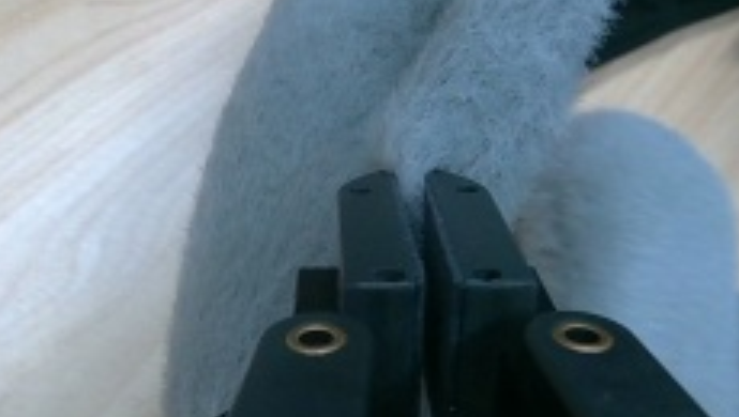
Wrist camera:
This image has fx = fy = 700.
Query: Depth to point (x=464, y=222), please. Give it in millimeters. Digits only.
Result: 101
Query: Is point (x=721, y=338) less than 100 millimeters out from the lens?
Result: no
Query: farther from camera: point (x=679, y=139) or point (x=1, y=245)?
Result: point (x=679, y=139)
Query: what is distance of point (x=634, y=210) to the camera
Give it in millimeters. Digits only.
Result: 230
